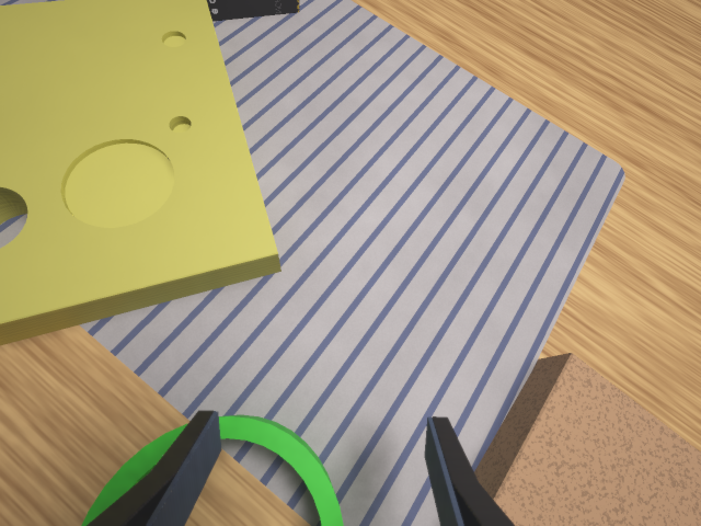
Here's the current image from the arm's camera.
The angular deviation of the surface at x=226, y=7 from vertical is 0 deg.
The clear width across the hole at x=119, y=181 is 49 millimetres.
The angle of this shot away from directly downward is 23 deg.
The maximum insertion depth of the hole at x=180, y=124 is 6 millimetres.
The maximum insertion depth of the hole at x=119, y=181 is 3 millimetres.
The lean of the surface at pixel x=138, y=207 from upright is 90 deg.
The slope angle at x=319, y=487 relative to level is 0 deg.
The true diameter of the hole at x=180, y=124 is 11 millimetres.
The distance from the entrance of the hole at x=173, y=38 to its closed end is 3 millimetres.
